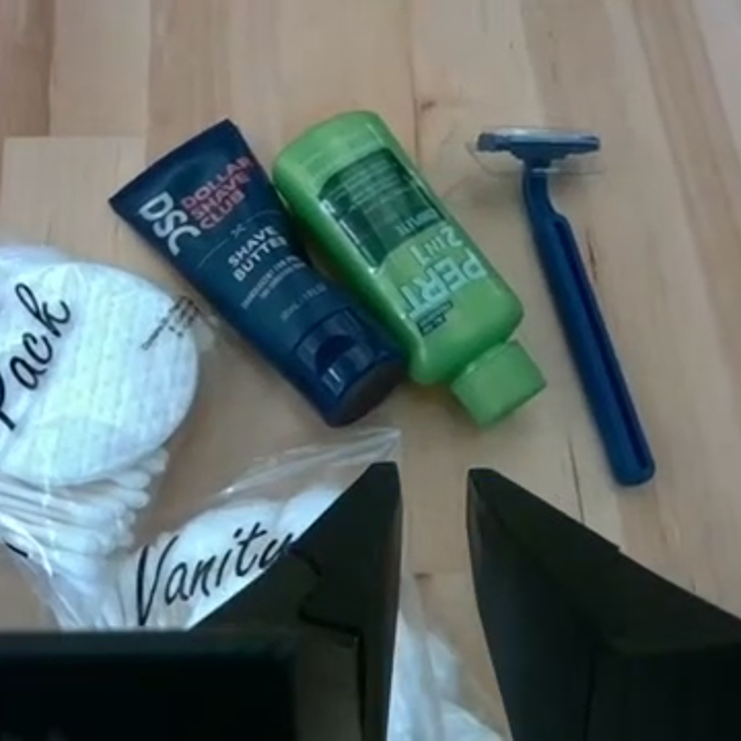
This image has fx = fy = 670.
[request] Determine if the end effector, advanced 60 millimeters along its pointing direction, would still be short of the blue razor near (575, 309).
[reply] yes
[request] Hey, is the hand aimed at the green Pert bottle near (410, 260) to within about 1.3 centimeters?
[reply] no
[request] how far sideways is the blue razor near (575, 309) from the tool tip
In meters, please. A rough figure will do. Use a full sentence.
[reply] The arm's lateral step to align the jaws with the blue razor near (575, 309) is 0.05 meters right.
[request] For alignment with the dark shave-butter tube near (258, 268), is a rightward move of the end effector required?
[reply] no
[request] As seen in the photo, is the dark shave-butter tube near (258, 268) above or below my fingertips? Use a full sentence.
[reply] In the photo, the dark shave-butter tube near (258, 268) is above the fingertips.
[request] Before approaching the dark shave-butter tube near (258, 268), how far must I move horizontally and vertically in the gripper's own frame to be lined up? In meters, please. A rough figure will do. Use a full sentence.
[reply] To line the gripper up with the dark shave-butter tube near (258, 268) in its own frame, it should move 0.04 meters left and 0.02 meters up.
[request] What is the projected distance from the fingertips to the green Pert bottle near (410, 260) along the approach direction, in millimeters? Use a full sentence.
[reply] Depth-wise, along the approach, the green Pert bottle near (410, 260) lies in front of the fingers by 83 millimeters.
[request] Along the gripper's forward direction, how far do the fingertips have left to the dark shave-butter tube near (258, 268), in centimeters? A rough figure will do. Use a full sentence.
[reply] Along the gripper's pointing direction, the dark shave-butter tube near (258, 268) lies ahead of the fingertips by 8 centimeters.
